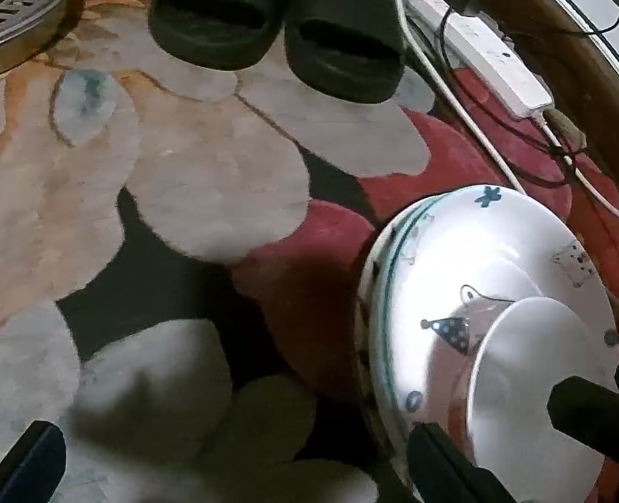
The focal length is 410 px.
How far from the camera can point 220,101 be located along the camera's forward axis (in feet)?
0.851

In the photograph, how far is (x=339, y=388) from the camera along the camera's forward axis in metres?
0.208

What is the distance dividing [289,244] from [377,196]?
0.245 feet

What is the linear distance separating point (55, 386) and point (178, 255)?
0.303 feet

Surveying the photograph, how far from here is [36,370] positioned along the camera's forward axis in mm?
159

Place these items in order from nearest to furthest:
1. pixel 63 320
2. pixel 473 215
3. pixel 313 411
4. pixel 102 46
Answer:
pixel 63 320 → pixel 313 411 → pixel 473 215 → pixel 102 46

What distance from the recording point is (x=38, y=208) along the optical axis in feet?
0.626

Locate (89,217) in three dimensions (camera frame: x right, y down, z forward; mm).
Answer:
(-117, -22, 199)

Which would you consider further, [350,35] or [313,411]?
[350,35]

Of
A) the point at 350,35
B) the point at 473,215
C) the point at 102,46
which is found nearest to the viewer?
the point at 473,215

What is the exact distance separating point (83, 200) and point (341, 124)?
7.10 inches

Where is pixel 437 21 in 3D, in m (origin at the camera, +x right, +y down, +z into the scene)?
(0.149, -0.254, 0.387)

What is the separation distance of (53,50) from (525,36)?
23.37 inches

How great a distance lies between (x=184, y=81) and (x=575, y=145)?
0.457m

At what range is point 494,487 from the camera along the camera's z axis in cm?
7.6

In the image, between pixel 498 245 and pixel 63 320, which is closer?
pixel 63 320

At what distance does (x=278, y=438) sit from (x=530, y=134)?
1.282 ft

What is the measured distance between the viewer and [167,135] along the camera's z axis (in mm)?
236

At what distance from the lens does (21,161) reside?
0.648 ft

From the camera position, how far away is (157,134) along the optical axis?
234mm

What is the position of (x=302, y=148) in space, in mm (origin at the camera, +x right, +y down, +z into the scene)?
(-3, -67, 264)

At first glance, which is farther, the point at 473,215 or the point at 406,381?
the point at 473,215

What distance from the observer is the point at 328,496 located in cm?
18.3
